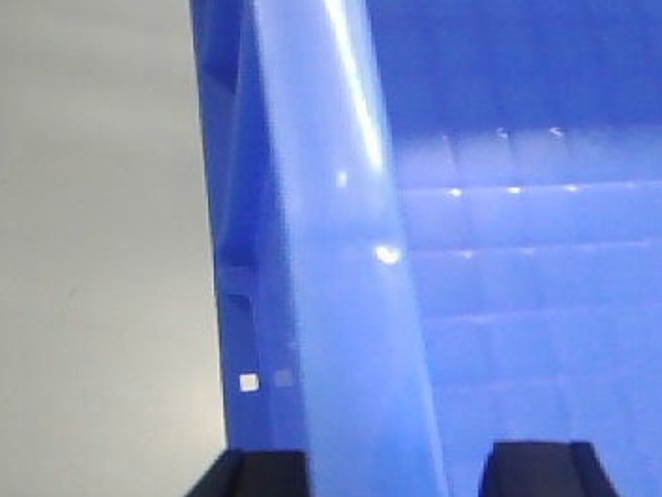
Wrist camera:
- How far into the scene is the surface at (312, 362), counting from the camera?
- About 4.8 in.
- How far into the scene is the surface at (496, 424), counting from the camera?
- About 10.5 in.
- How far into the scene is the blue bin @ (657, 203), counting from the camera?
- About 12.1 in.
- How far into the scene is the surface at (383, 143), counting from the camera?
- About 5.5 in.
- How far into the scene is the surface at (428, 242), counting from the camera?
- About 11.5 in.
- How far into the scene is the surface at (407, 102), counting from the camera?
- About 12.3 in.
